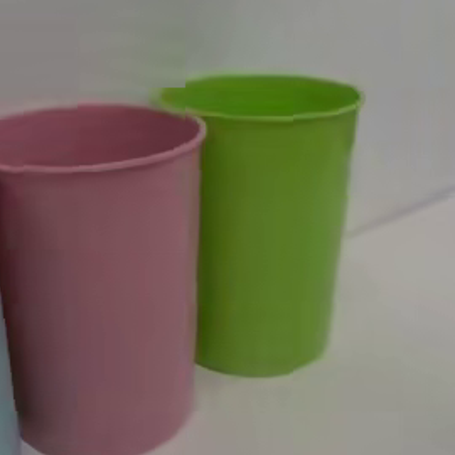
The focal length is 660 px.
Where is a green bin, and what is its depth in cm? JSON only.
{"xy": [275, 189], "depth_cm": 48.6}
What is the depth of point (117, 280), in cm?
41.4
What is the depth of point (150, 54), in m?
0.54
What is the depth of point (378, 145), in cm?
77.7
